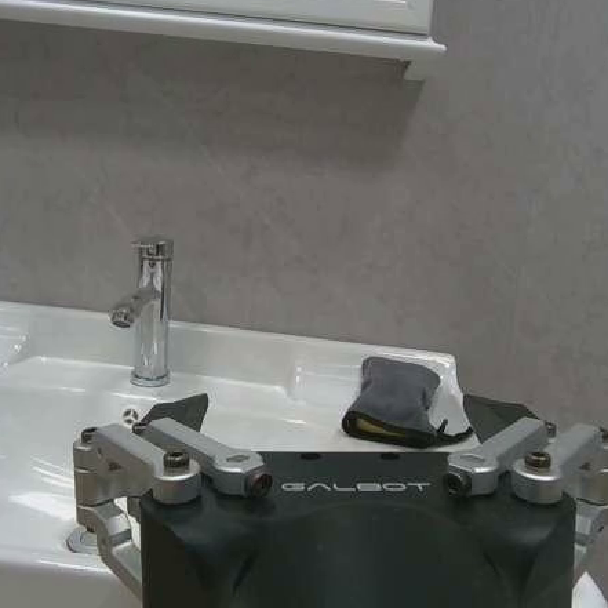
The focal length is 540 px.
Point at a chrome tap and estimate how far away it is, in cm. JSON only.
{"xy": [150, 308], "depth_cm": 67.2}
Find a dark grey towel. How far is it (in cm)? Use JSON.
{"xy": [390, 400], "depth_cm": 60.7}
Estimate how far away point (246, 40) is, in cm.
61.6
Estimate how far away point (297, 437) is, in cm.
61.7
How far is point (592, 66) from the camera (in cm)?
70.2
